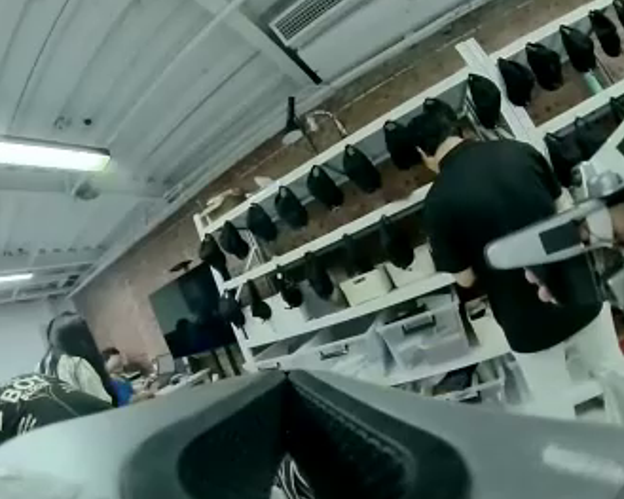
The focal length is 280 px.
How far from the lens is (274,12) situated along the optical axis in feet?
4.608

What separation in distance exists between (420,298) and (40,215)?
3471mm

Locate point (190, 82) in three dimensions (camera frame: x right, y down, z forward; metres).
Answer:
(-0.829, -1.165, 1.685)

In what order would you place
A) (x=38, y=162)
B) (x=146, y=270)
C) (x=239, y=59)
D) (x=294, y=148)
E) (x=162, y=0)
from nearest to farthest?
(x=162, y=0) < (x=38, y=162) < (x=239, y=59) < (x=294, y=148) < (x=146, y=270)

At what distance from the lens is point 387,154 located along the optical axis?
1816 millimetres

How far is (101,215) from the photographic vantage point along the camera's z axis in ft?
9.245

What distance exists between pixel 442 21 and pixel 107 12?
200.8cm

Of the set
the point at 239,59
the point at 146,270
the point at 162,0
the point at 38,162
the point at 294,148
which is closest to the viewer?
the point at 162,0

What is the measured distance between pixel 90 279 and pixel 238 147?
10.585 ft

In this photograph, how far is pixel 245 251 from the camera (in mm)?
1738

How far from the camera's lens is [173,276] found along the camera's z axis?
2.855 metres

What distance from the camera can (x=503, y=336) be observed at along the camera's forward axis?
4.154 feet

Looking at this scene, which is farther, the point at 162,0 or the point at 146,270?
the point at 146,270

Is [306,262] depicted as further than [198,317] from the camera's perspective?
No

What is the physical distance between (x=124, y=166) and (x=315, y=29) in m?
2.010

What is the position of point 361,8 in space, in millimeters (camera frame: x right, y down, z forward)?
(318, -1354, 1314)

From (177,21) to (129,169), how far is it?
1587 mm

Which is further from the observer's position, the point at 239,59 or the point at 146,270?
the point at 146,270

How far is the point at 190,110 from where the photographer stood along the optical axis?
6.468ft

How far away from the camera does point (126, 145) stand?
1.970m

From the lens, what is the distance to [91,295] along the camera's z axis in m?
3.744

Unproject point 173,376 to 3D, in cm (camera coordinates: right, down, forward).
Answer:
(-134.2, 129.6, 255.4)

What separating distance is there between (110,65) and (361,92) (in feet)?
5.527
